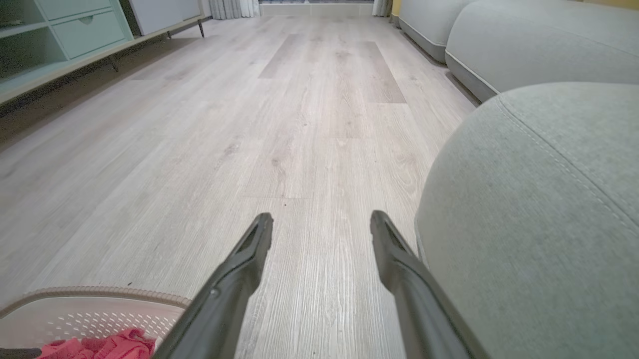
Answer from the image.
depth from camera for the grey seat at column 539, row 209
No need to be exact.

The grey seat at column 539, row 209 sits about 18 cm away.

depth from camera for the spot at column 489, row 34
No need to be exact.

The spot at column 489, row 34 sits about 94 cm away.

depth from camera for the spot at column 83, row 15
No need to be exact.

The spot at column 83, row 15 sits about 112 cm away.

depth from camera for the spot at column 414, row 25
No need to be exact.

The spot at column 414, row 25 sits about 183 cm away.

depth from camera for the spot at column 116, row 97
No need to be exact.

The spot at column 116, row 97 sits about 122 cm away.

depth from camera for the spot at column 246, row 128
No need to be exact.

The spot at column 246, row 128 sits about 94 cm away.

